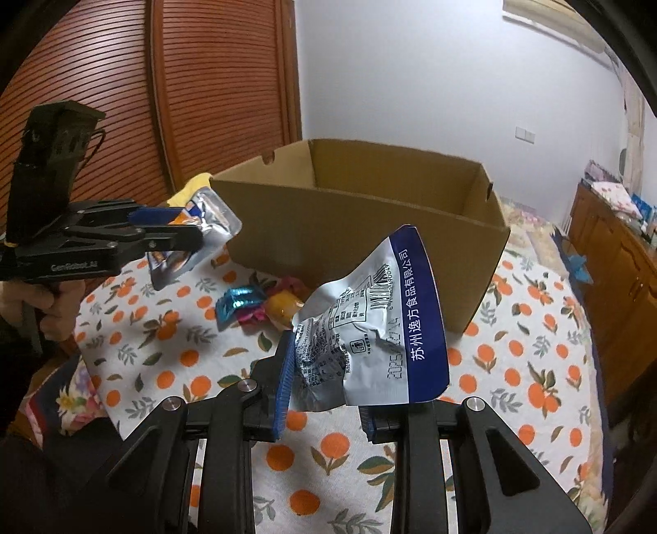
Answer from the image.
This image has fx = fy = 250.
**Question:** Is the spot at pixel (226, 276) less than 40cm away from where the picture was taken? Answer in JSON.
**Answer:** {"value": true}

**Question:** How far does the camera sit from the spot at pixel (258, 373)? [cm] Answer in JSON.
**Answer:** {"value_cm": 8.9}

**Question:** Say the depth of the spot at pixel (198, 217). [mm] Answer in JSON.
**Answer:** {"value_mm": 178}

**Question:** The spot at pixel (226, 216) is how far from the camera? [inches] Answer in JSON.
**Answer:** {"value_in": 7.0}

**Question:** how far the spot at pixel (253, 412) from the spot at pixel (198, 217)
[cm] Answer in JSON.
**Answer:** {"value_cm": 15.9}

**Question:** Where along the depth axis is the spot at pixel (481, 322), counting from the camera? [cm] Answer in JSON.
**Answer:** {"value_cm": 23.4}

